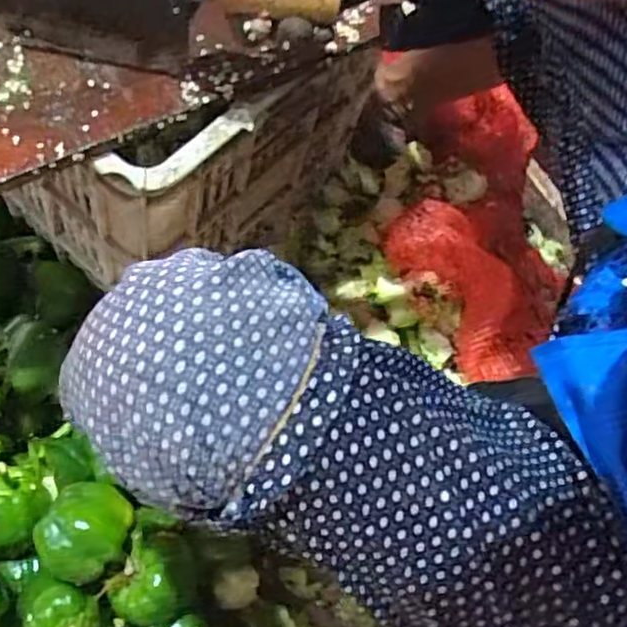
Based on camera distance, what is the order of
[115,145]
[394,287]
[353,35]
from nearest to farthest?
[115,145] → [353,35] → [394,287]

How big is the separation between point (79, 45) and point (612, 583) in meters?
0.459

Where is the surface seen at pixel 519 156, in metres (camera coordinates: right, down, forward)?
(0.227, -0.181, 0.850)

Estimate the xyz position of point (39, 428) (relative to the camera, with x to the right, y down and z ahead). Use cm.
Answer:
(-27.7, 11.6, 64.9)

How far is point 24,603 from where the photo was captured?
0.504 meters

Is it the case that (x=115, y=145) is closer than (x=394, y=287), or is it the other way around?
(x=115, y=145)

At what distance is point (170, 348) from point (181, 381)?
0.045 ft

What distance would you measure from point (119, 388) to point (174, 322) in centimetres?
3.4

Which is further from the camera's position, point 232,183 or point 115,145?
point 232,183

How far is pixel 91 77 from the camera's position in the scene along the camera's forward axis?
0.480 metres

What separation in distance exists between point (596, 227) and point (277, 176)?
29.1 cm

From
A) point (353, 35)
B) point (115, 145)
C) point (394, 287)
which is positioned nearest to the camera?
point (115, 145)

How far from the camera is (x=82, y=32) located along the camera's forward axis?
18.54 inches

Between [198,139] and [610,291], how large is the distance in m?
0.279

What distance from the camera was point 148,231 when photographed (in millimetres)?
530

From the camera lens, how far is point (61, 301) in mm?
653

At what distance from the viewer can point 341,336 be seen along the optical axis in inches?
11.99

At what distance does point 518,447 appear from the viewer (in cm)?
37.4

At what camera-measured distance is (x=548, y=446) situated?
1.222 ft

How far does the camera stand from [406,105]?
32.46 inches

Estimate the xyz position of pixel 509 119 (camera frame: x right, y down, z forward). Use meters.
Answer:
(0.217, -0.225, 0.850)

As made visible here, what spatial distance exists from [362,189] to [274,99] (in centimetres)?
33.8
